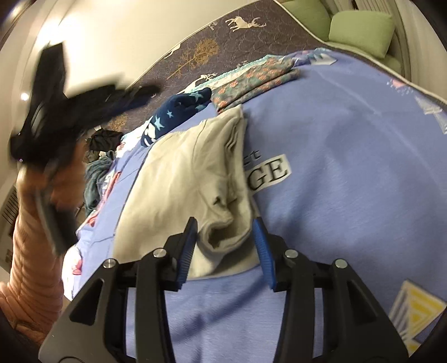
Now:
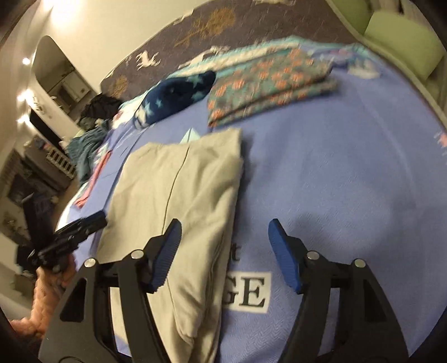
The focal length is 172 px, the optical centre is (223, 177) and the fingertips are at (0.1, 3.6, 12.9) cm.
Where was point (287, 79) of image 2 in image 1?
[266, 74]
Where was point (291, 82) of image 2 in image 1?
[269, 74]
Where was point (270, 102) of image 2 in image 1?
[257, 89]
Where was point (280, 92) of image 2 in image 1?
[263, 82]
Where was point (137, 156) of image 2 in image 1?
[161, 143]
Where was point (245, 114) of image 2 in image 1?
[242, 99]
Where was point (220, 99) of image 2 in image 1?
[223, 94]
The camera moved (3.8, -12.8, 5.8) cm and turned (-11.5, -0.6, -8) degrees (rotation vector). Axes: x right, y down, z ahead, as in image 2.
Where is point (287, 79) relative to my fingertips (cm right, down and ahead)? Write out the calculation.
Same point in image 1: (266, 74)
Lens distortion: too large to triangulate
Depth ≈ 21.8 cm
Right of the camera ≈ 9.8 cm
Down from the camera ≈ -14.9 cm
Offset = (right, down, depth) - fingertips = (9.8, -14.9, 21.8) - (0.1, 3.6, 12.9) = (9.7, -18.5, 8.9) cm
Between the fingers? no
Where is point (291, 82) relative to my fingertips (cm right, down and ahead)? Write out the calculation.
Same point in image 1: (269, 74)
Lens distortion: too large to triangulate
Depth ≈ 21.4 cm
Right of the camera ≈ 10.1 cm
Down from the camera ≈ -14.2 cm
Offset = (right, down, depth) - fingertips = (10.1, -14.2, 21.4) - (0.1, 3.6, 12.9) = (10.0, -17.8, 8.5) cm
Between the fingers? no
